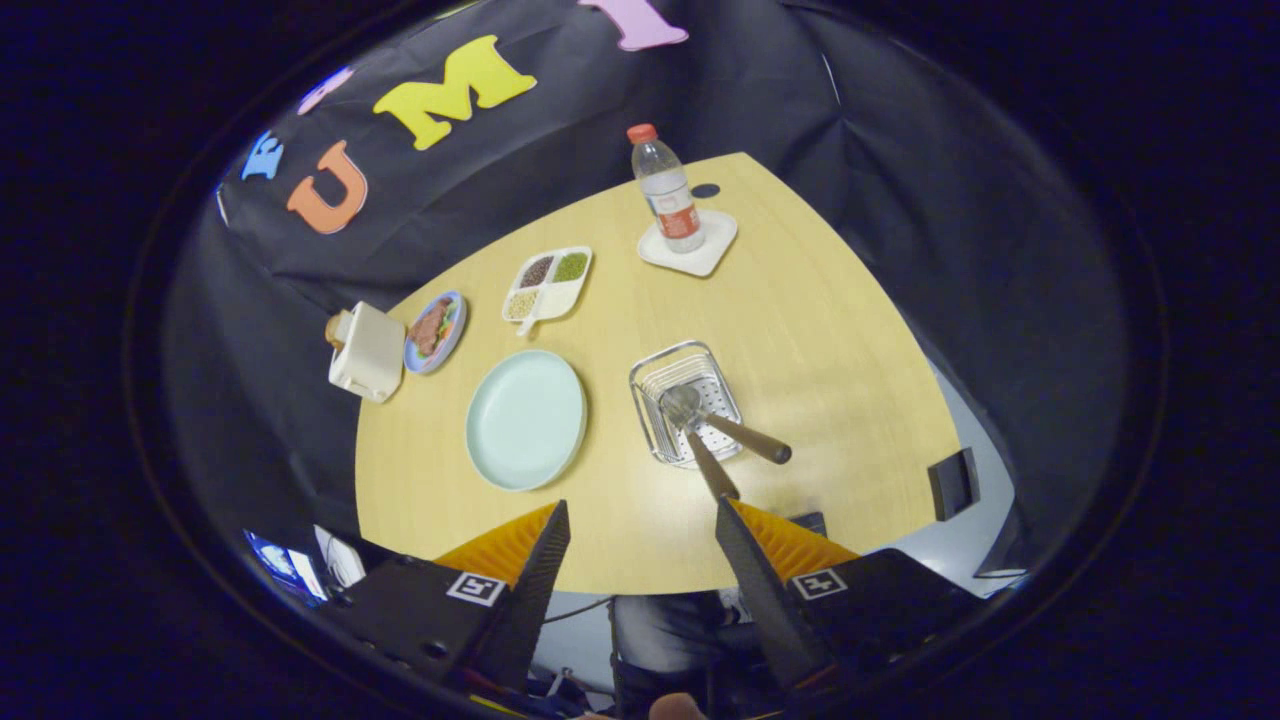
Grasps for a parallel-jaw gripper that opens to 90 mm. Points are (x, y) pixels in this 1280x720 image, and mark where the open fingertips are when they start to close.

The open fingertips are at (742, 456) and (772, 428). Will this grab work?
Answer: Yes

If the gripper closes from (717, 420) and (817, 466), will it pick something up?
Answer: Yes

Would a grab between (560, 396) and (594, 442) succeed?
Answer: No

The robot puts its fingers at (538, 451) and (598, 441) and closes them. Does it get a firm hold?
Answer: No

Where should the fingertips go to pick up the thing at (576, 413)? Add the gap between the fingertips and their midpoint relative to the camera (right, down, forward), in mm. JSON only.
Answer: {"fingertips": [[544, 417], [607, 413]], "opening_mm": 90, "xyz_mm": [-90, 67, 379]}

